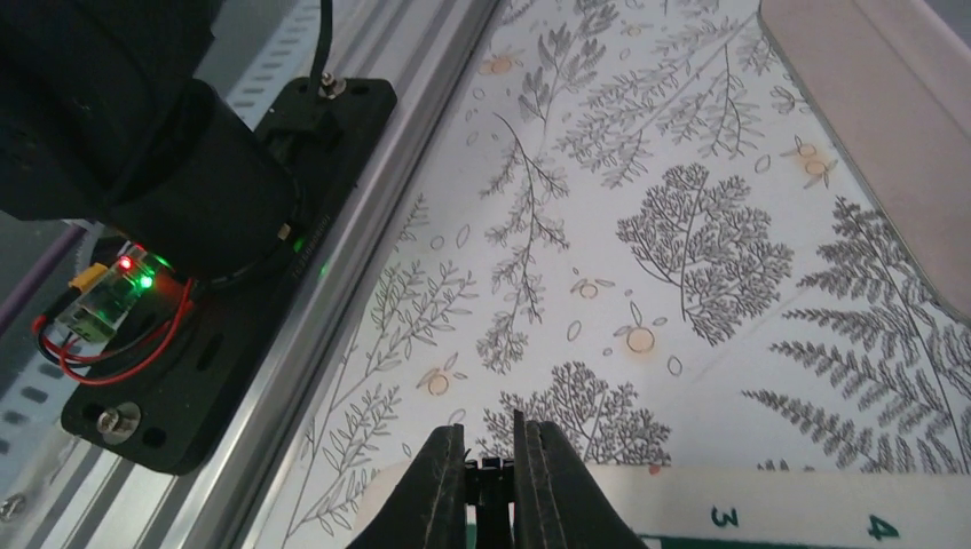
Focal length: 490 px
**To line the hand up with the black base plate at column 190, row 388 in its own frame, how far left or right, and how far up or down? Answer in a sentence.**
Move the gripper 11.7 centimeters left and 4.6 centimeters down.

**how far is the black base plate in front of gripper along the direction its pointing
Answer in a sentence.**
That'd be 7.5 centimeters.

